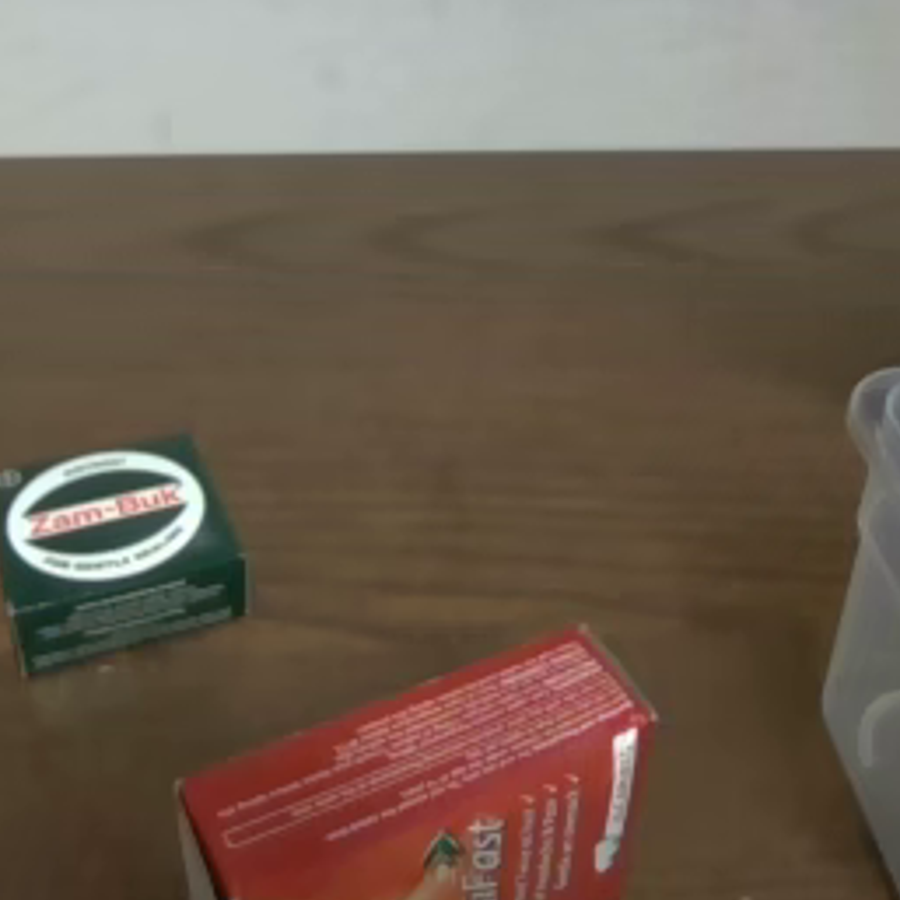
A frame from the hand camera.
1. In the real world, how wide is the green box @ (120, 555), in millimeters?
about 63 mm
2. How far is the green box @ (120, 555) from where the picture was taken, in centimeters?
about 31.3 cm
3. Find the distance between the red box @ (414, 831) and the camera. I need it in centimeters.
about 19.5 cm
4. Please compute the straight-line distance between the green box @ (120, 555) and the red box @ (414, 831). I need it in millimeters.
about 145 mm
